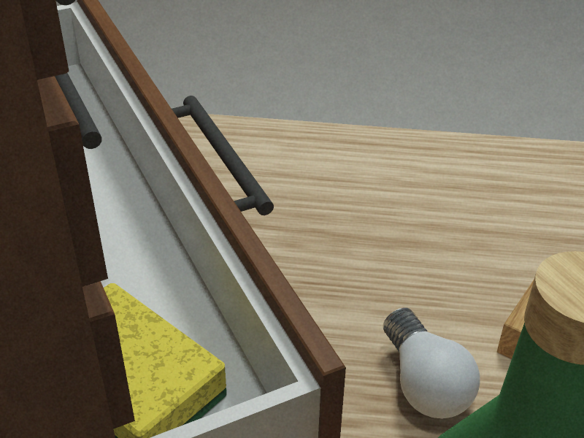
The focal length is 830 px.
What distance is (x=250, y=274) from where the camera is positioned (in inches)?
17.80

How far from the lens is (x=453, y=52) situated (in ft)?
7.92

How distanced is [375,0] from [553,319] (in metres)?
2.55

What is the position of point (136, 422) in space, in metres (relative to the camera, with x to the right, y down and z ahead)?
(-0.077, 0.101, 0.409)

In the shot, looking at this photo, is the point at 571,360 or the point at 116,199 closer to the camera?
the point at 571,360

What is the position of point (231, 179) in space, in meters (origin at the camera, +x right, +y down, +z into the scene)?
(-0.057, -0.036, 0.766)

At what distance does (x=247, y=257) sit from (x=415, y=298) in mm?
241

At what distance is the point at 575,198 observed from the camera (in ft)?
2.46

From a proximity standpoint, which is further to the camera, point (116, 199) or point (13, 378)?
point (116, 199)

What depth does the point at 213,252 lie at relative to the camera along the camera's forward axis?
1.575 feet

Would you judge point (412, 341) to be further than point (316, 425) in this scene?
Yes

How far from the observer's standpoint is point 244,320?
1.505ft

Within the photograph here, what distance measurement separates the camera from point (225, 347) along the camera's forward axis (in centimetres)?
48.2

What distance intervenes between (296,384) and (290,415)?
1.5 centimetres

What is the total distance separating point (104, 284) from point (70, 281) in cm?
26.9

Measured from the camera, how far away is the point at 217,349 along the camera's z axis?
48.1cm

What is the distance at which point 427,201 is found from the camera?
2.443ft
